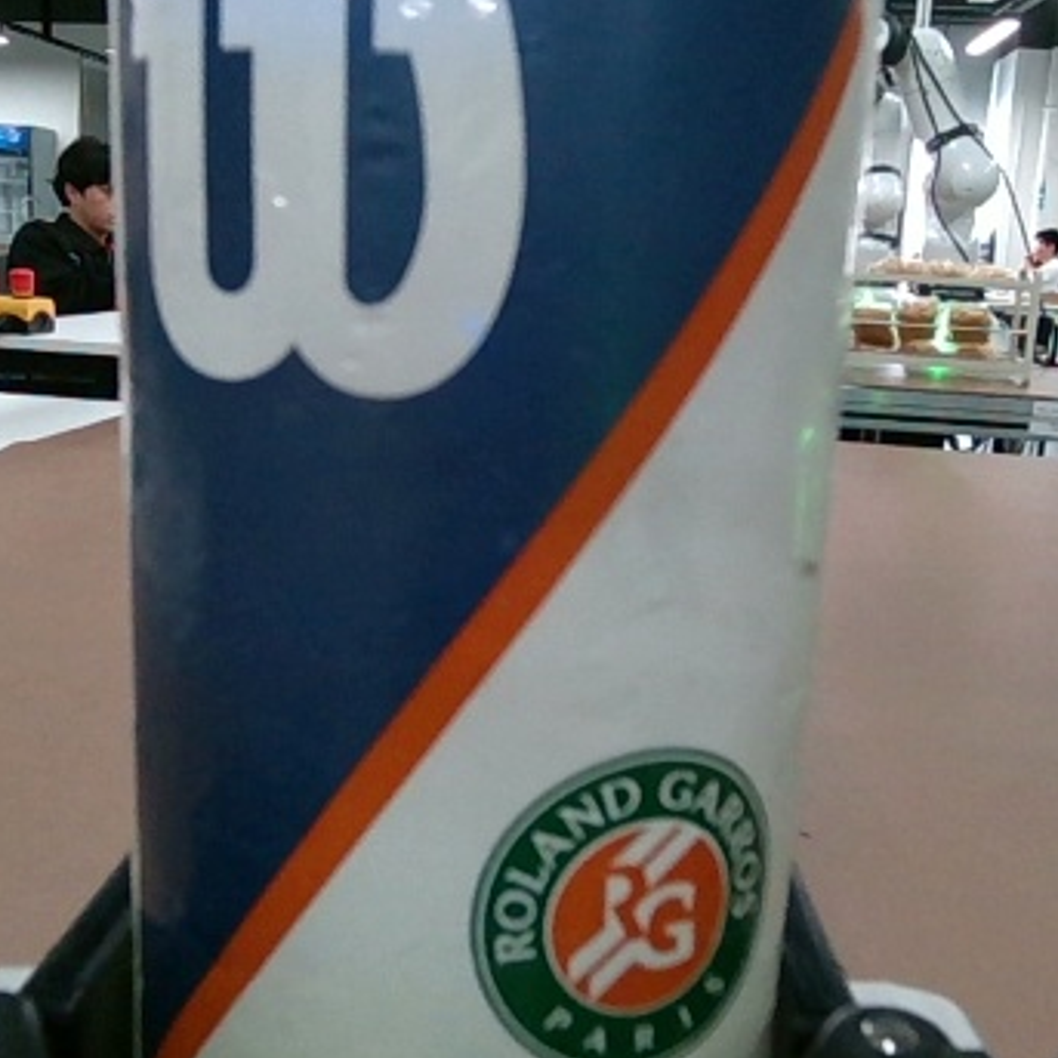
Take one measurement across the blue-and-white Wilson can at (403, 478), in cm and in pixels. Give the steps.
Real size ~ 6.0 cm
Opposite edges: (134, 478), (825, 478)
Size in the image = 825 - 134 = 691 px
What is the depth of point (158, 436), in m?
0.100
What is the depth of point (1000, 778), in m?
0.418
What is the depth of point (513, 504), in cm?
9.1
